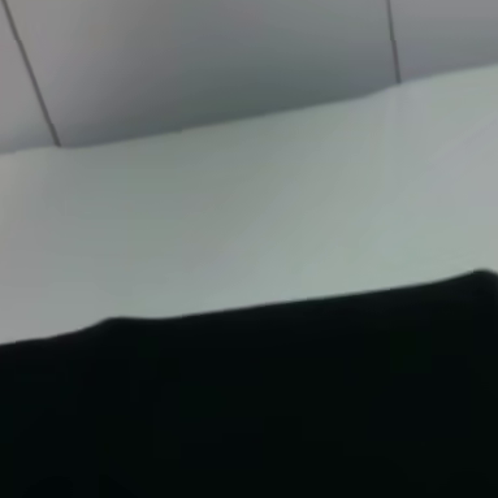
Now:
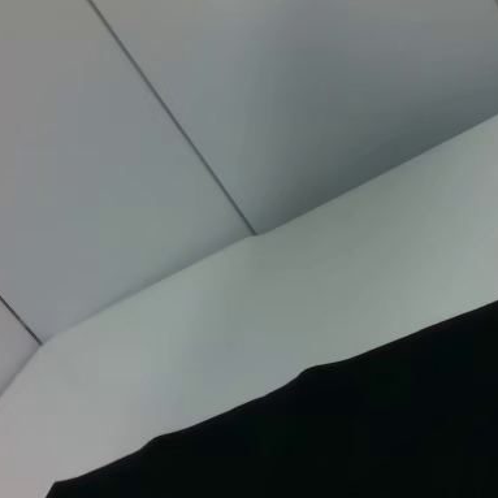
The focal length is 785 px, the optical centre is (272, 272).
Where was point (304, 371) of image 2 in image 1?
[106, 320]
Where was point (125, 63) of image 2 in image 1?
out of view
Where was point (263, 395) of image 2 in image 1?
[45, 337]
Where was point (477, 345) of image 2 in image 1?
[324, 340]
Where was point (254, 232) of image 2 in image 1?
[59, 142]
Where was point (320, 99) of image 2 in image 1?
[178, 18]
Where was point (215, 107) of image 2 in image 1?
out of view
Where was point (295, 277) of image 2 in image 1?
[106, 208]
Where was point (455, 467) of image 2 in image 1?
[289, 480]
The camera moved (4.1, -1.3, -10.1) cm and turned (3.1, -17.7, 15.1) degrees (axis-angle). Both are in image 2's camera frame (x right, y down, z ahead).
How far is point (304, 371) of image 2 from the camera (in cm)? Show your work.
In image 1: (106, 320)
Lens distortion: small
Corrected for the turn = (106, 320) rotated by (-3.1, 17.7, -15.1) degrees = (372, 371)
Shift in x = 372 − 304 = 68 px
Pixels from centre = 372 − 272 = 100 px
Depth = (focal length × move right − pixels from centre × move ahead) ÷ shift = (785 × 4.1 − 100 × (-10.1)) ÷ 68 = (3218.5 − (-1010)) ÷ 68 = 4228.5 ÷ 68 = 62.2 cm
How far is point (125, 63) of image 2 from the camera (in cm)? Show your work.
In image 1: out of view, so can't triangulate
Estimated depth ≈ 93.9 cm
